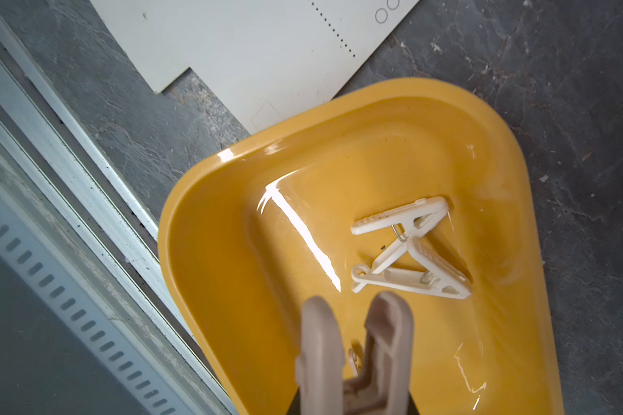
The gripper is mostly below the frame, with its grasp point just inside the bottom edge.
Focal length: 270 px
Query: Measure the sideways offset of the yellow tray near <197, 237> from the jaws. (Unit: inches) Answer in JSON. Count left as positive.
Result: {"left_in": 3.0}
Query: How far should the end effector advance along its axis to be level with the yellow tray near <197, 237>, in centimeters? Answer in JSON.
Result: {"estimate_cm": 6.3}
